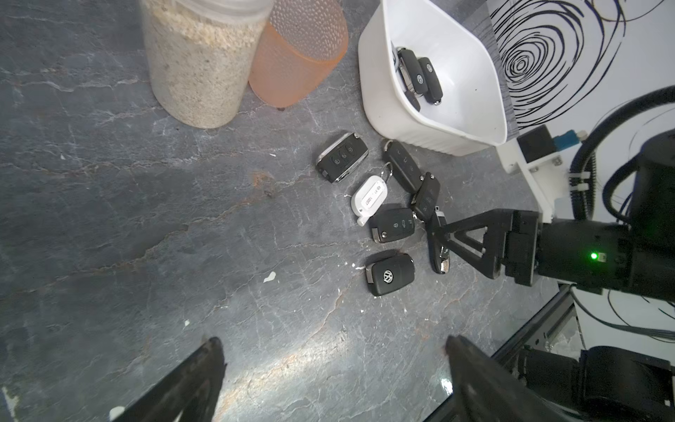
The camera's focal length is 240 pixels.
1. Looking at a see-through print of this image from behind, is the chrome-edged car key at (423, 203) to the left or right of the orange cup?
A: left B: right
A
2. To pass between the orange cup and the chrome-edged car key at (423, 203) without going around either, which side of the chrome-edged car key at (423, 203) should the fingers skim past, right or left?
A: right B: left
B
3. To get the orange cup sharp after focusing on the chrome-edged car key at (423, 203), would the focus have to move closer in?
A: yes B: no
A
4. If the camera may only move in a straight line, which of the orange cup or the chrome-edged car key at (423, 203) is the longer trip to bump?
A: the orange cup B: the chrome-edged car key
B
